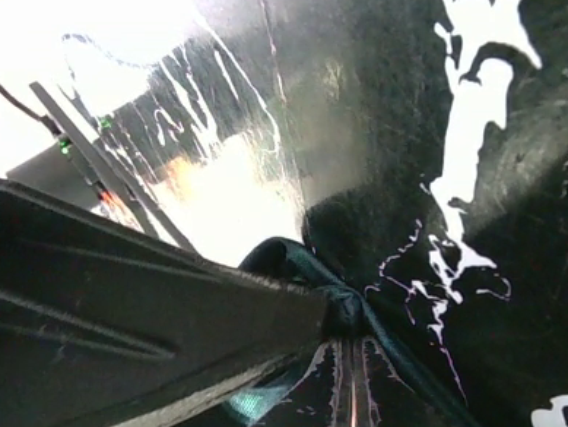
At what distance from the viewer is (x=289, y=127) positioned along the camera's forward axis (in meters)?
0.114

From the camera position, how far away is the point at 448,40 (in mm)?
61

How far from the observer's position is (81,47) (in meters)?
0.261

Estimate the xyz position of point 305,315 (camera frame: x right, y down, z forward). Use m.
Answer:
(0.005, 0.022, 0.122)

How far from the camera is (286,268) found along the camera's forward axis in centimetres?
15.5

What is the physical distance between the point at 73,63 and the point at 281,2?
24.7cm

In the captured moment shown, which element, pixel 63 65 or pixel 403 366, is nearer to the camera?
pixel 403 366

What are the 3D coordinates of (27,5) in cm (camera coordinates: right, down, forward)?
(-12.9, -10.5, 31.9)

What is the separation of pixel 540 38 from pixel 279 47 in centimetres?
5.4

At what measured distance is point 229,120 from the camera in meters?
0.144

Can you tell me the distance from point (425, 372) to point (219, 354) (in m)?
0.047

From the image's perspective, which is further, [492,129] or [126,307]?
[126,307]

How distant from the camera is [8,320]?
0.120 metres

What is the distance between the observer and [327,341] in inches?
5.03

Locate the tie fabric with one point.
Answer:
(394, 348)

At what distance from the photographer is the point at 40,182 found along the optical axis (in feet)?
1.642

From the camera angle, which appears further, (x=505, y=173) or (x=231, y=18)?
(x=231, y=18)
